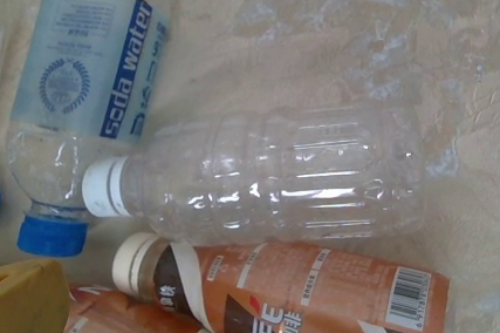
In an unmirrored copy of the camera image, which side of the blue-capped bottle at (x=79, y=113) would the white-capped bottle at (x=323, y=174) appear on: right or left? Answer: right
If the white-capped bottle at (x=323, y=174)'s image x-coordinate (increasing rightward) were mistakenly reported using the blue-capped bottle at (x=79, y=113)'s, would the value be too small or too large? Answer: too small
Pushing it toward the image centre, which direction does the white cap at (x=102, y=189) go: right or left? Answer: right
